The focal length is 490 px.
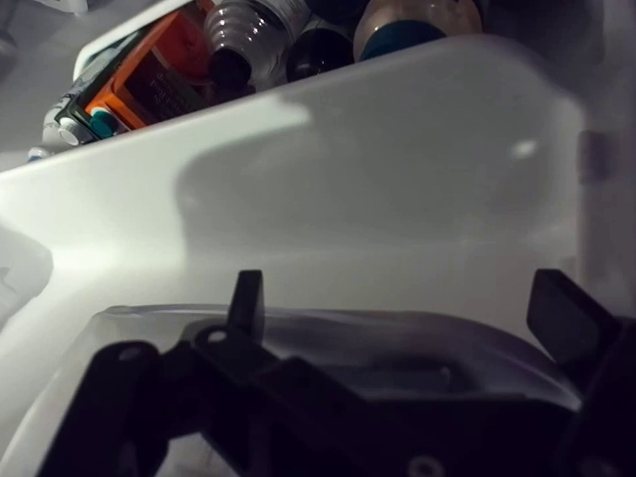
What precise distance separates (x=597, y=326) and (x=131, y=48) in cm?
53.1

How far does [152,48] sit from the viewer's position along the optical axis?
20.09 inches

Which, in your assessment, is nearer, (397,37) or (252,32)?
(397,37)

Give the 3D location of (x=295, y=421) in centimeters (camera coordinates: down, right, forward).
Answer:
(3.2, -0.4, 8.4)

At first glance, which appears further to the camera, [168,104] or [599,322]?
[168,104]

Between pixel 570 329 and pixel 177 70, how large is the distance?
1.638 ft

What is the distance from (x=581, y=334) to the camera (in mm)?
134

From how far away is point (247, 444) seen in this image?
0.333 ft

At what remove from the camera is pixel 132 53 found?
1.659 feet

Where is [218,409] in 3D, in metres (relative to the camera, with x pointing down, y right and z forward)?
(0.041, -0.024, 0.117)

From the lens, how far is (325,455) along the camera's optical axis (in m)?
0.079

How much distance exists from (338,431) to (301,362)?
21 mm

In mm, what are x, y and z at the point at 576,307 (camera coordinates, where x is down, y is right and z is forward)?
(19, 71, 136)

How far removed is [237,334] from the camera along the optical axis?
11.6 centimetres

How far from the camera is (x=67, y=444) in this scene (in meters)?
0.081

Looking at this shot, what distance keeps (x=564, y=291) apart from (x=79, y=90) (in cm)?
52.3

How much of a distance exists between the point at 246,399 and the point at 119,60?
51.3cm

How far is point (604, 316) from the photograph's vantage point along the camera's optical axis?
0.130 meters

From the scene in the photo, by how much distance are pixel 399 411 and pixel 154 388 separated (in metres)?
0.052

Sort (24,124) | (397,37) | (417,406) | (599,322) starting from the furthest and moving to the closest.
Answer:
1. (24,124)
2. (397,37)
3. (599,322)
4. (417,406)

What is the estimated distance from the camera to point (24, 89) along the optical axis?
2.500 ft

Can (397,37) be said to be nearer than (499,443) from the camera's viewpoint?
No

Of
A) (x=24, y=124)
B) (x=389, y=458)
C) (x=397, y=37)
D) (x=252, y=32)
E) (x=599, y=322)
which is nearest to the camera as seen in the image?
(x=389, y=458)
